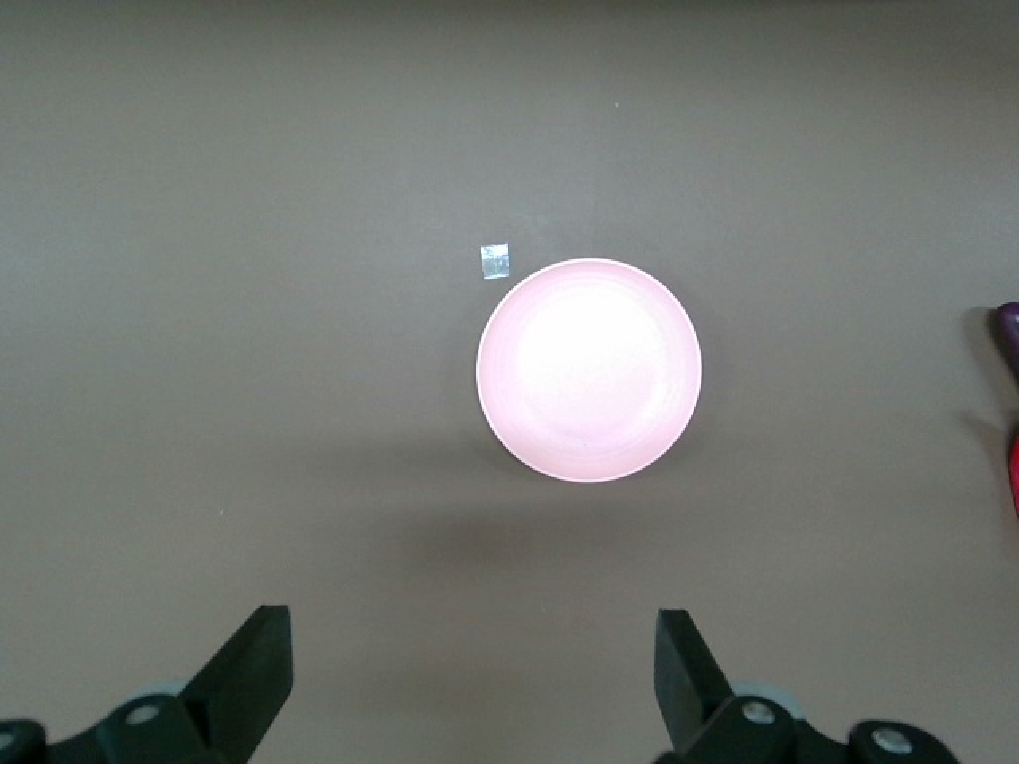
is the pink plate at (x=589, y=350) thinner than 50 centimetres across
(yes/no)
yes
